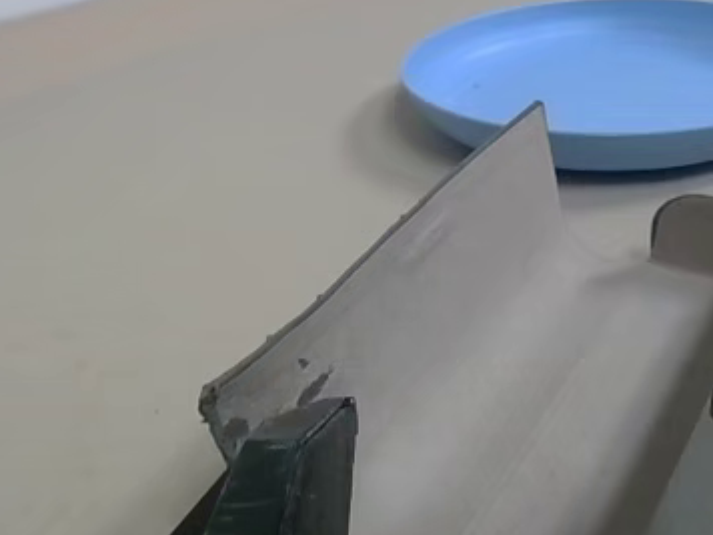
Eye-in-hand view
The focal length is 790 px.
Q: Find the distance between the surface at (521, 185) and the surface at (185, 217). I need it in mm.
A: 133 millimetres.
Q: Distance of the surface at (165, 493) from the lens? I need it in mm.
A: 179 millimetres.
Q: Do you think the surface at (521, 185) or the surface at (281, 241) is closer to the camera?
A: The surface at (521, 185).
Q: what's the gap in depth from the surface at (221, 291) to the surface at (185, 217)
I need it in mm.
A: 41 millimetres.
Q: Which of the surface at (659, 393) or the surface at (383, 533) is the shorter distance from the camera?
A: The surface at (383, 533).
